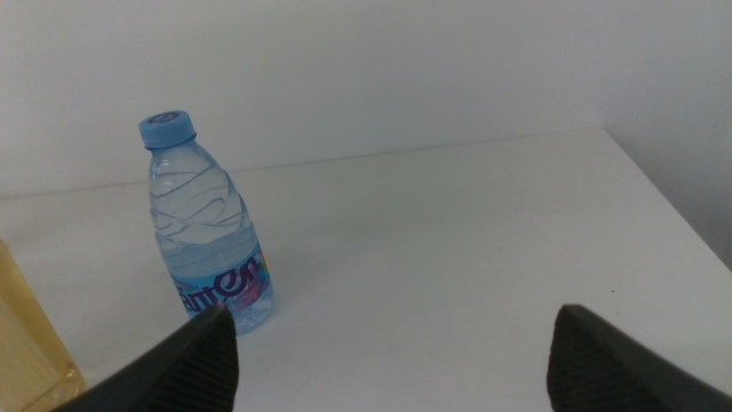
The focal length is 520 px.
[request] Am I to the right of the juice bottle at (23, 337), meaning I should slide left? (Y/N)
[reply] Y
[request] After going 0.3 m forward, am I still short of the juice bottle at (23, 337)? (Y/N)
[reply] N
